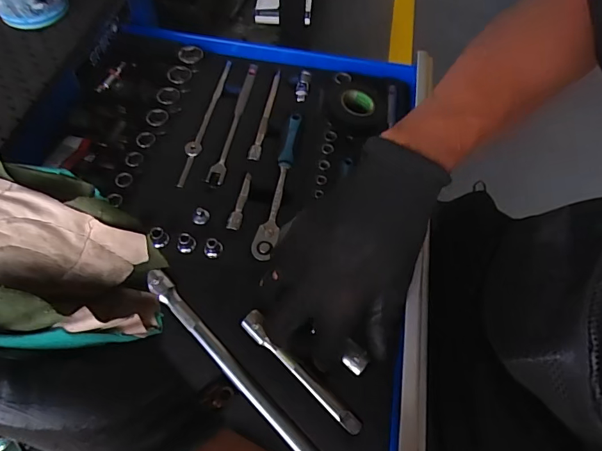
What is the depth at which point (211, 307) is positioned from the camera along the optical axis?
36.0 centimetres

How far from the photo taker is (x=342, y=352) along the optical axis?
346 mm

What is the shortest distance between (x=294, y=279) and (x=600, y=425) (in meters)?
0.234

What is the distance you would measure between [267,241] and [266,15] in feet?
4.764

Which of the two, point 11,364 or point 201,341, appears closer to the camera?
point 11,364

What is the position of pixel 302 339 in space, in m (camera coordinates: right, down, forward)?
(0.001, 0.094, 0.349)

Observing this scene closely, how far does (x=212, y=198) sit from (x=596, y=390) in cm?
34.5

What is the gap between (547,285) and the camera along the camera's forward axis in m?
0.351

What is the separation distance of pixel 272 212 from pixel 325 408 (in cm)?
18.3

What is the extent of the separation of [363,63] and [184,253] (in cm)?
30.5

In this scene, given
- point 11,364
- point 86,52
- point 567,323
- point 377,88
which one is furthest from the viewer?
point 377,88

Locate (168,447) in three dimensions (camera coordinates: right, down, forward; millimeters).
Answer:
(-71, 119, 226)

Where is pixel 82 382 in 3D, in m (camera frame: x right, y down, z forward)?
(-0.113, 0.081, 0.218)

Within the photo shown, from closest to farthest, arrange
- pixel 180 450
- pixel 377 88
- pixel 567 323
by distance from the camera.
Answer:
pixel 180 450, pixel 567 323, pixel 377 88

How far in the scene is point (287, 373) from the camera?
1.104 ft

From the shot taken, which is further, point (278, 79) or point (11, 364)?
point (278, 79)

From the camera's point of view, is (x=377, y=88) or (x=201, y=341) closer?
(x=201, y=341)

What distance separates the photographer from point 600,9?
32.0cm

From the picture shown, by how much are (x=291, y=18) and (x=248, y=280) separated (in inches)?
61.01

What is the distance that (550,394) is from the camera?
31.8 cm

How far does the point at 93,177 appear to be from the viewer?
0.425 metres

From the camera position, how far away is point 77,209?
225 mm

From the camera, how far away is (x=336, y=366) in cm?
34.1
